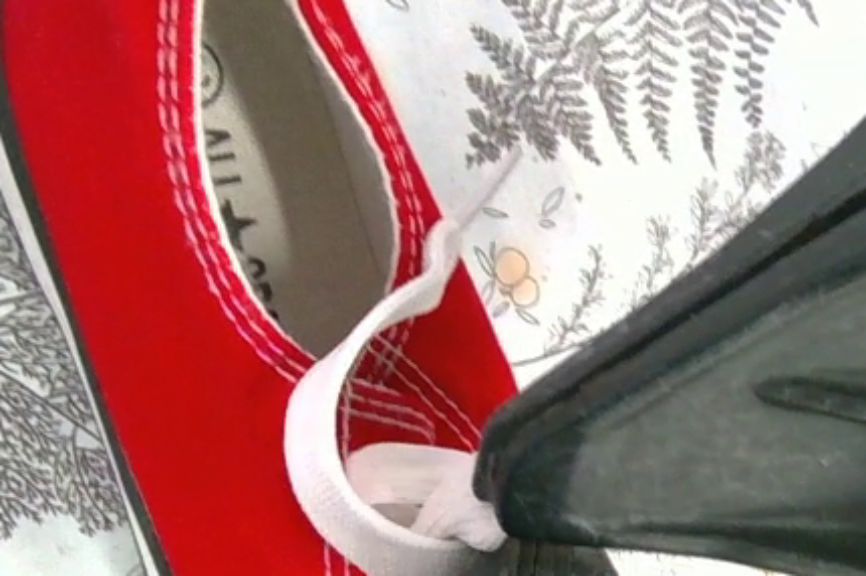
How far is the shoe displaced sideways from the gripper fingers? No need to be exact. Left 50 millimetres
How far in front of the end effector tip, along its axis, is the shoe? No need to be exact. 13 millimetres
